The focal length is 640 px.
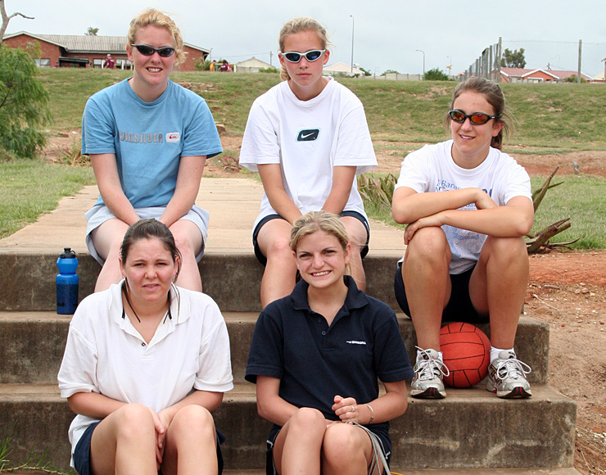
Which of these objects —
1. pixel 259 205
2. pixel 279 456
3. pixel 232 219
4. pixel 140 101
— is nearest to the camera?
pixel 279 456

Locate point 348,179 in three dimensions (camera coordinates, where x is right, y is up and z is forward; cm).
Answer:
(24, 30, 335)

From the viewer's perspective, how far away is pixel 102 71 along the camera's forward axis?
3666 cm

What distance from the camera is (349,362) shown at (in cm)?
247

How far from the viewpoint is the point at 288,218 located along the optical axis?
10.7 ft

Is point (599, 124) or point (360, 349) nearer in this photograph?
point (360, 349)

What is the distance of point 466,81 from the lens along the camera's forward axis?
3.13 m

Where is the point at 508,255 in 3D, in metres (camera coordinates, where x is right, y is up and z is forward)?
(0.93, -0.08, 2.91)

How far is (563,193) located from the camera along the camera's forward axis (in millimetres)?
10039

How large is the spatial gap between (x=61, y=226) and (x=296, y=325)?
120 inches

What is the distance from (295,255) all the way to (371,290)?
1.08 meters

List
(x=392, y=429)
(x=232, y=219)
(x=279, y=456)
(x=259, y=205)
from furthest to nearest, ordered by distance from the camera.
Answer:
(x=259, y=205), (x=232, y=219), (x=392, y=429), (x=279, y=456)

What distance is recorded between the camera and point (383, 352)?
2504 millimetres

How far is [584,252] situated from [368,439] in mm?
4554

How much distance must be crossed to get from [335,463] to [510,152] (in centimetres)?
1808

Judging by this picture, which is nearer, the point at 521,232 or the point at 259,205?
the point at 521,232

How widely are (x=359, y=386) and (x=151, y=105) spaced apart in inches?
73.6

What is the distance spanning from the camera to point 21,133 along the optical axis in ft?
46.2

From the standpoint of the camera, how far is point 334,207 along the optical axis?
3277mm

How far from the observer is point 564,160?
57.1 feet

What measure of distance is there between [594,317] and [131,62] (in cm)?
358

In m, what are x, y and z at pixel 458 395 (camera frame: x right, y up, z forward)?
(0.72, -0.73, 2.96)

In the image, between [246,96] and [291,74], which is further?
[246,96]
